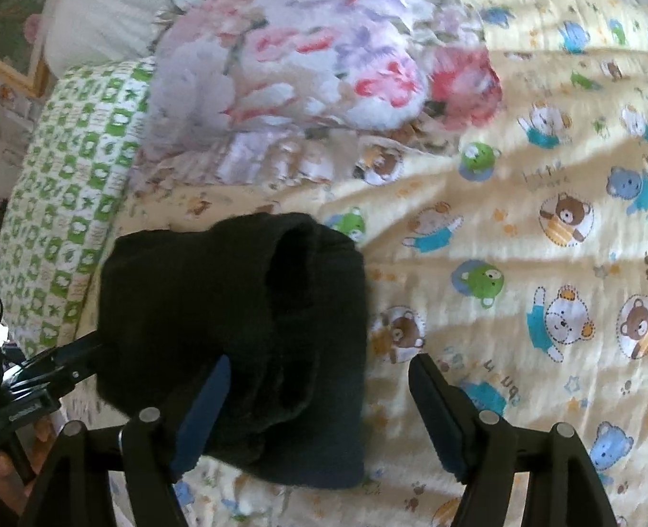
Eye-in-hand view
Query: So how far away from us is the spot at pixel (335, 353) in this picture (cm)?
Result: Roughly 13cm from the viewpoint.
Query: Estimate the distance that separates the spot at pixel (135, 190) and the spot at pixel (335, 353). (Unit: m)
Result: ~0.39m
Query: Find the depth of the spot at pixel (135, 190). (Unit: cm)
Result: It's roughly 36cm from the lens.
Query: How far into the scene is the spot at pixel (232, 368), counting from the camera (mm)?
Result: 112mm from the camera.
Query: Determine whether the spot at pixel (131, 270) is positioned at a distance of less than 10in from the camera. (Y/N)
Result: Y
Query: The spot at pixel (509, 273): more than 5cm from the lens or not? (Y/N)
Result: Y
